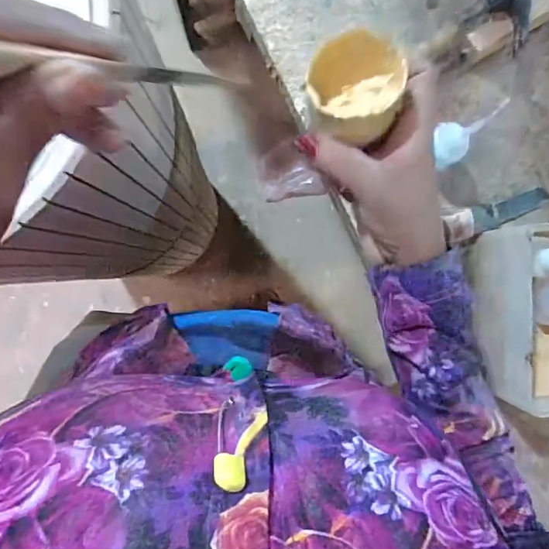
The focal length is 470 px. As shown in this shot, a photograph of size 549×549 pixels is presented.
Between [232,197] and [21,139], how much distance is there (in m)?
1.127

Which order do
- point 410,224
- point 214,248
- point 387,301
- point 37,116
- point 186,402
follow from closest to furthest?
point 37,116 → point 186,402 → point 410,224 → point 387,301 → point 214,248

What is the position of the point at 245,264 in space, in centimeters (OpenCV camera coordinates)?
(-7.1, -2.4, 117.9)

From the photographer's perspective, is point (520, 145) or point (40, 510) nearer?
point (40, 510)

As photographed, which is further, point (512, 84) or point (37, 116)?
point (512, 84)

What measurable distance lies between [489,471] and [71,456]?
0.251 m

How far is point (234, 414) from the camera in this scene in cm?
21.3

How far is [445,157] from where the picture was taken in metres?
0.402

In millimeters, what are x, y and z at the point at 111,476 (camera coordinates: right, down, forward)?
(-62, 77, 179)

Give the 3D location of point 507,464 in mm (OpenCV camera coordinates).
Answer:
(153, 125, 301)

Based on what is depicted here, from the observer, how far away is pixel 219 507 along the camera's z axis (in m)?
0.177

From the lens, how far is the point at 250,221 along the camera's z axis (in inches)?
50.39

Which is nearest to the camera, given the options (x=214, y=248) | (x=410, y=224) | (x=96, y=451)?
(x=96, y=451)

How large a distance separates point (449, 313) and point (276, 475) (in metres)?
0.156

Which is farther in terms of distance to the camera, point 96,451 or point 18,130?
point 96,451

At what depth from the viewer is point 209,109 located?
4.038ft

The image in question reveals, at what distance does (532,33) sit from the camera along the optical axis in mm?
442

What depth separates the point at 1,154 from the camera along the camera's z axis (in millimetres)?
164

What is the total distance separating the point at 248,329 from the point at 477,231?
241 millimetres

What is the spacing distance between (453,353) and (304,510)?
162 millimetres

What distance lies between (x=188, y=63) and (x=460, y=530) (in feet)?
4.139

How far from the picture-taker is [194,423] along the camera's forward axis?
0.680 ft

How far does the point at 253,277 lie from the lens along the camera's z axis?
1.195 m
